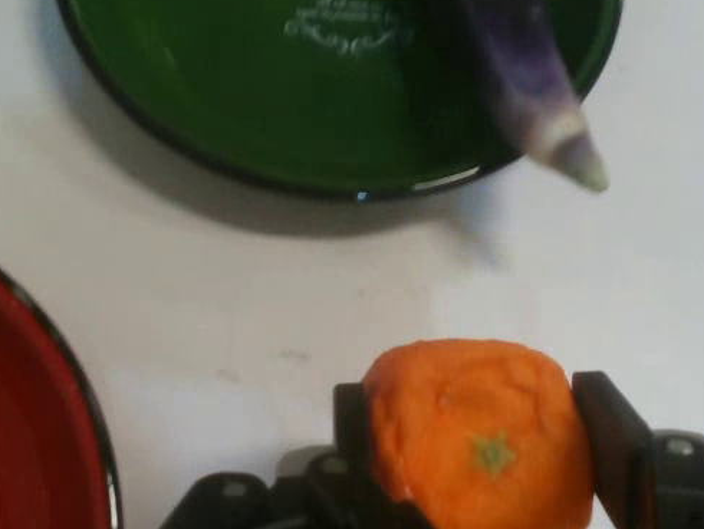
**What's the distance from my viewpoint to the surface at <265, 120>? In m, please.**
The surface at <265, 120> appears at a camera distance of 0.339m.

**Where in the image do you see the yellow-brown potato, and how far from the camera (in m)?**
This image doesn't seem to have a yellow-brown potato in it.

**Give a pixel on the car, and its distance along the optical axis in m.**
The camera can't see the car from here.

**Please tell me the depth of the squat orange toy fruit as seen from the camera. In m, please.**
The distance from the camera to the squat orange toy fruit is 0.162m.

